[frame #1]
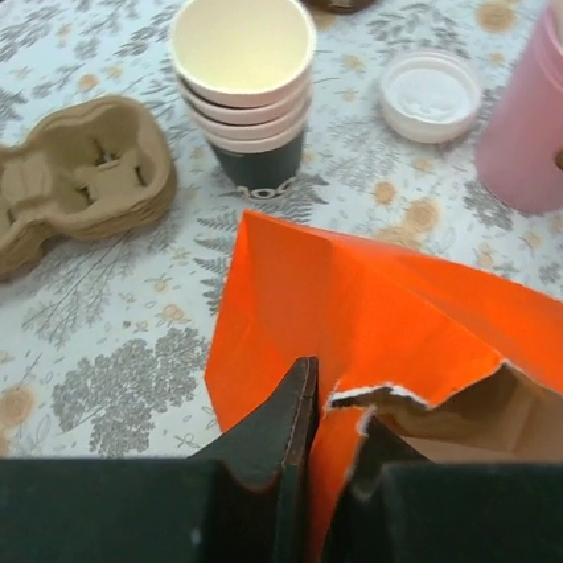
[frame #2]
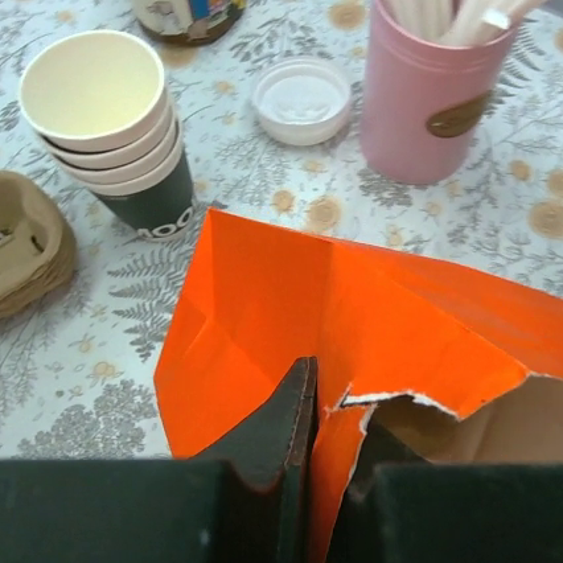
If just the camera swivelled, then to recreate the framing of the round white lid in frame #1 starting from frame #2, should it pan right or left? left
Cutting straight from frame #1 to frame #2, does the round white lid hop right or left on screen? left
